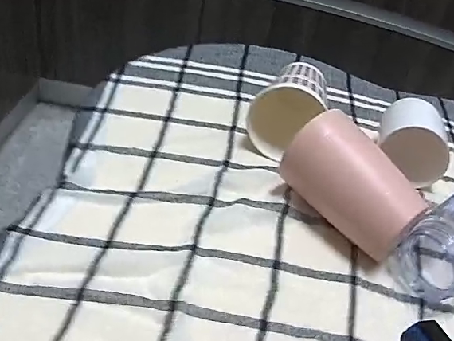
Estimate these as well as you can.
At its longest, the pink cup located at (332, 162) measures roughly 10.5 centimeters.
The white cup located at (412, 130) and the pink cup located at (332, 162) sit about 9.7 centimeters from each other.
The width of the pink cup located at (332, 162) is 6.7 centimeters.
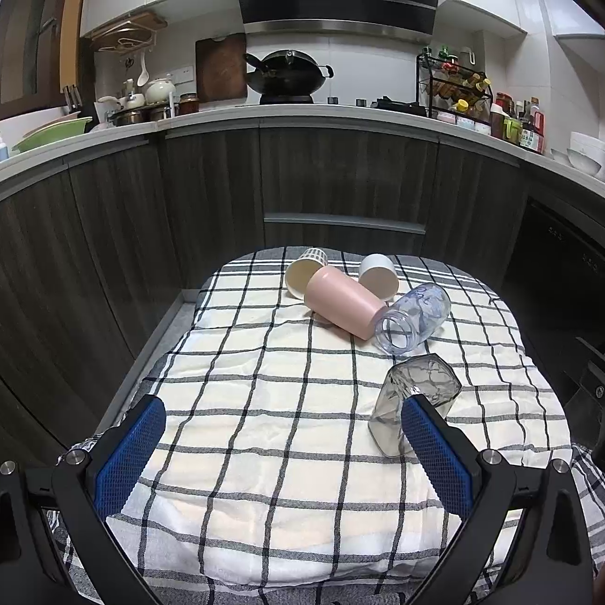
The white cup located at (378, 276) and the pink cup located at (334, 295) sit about 10.1 centimeters from each other.
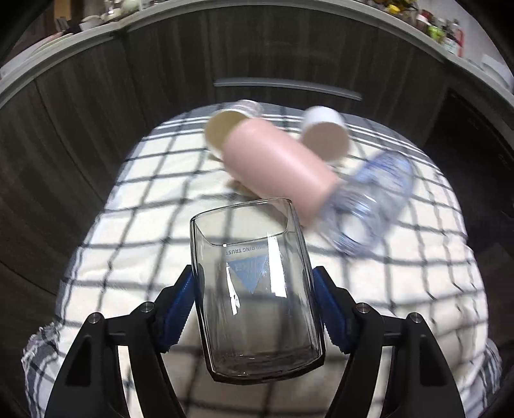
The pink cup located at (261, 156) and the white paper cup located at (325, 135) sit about 9.9 centimeters from each other.
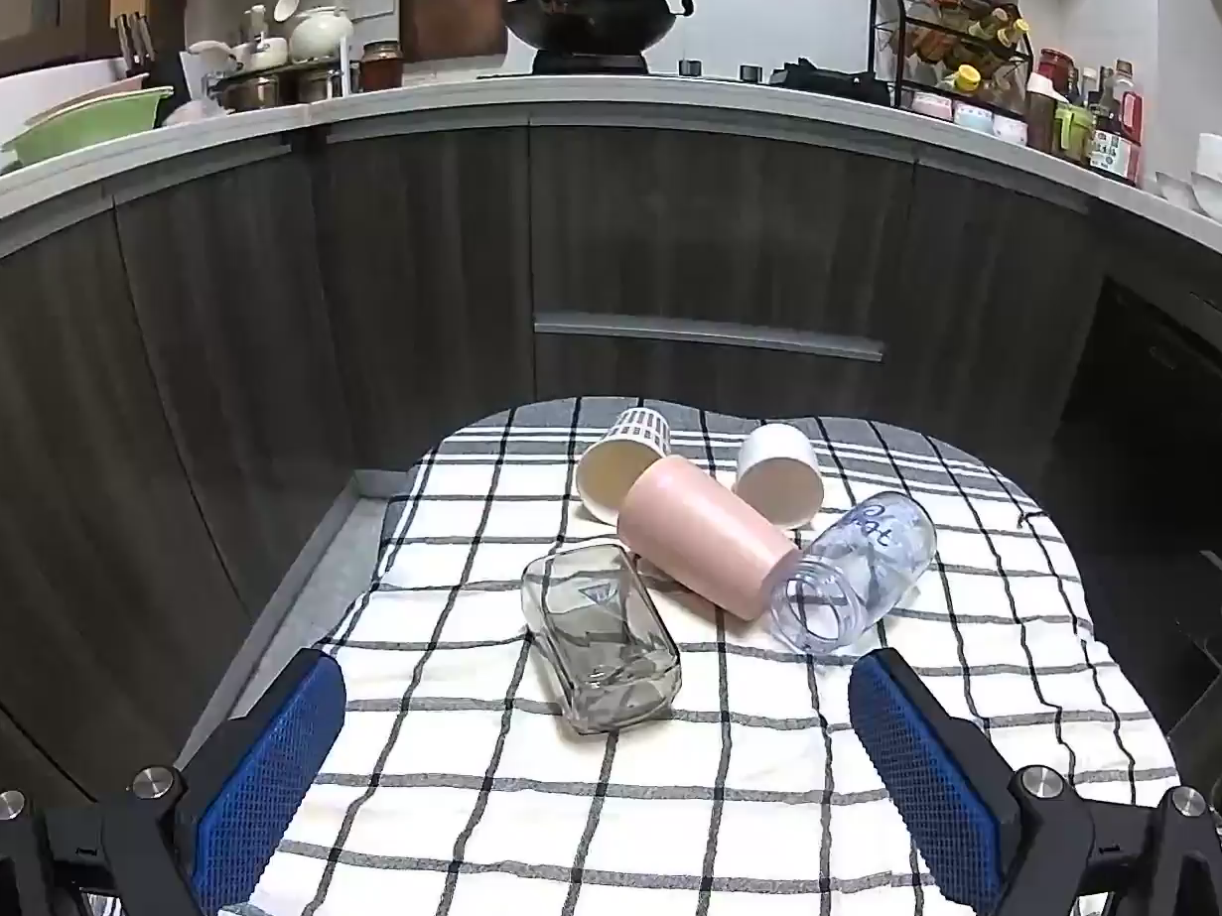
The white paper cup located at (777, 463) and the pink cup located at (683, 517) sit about 9.8 centimeters from each other.
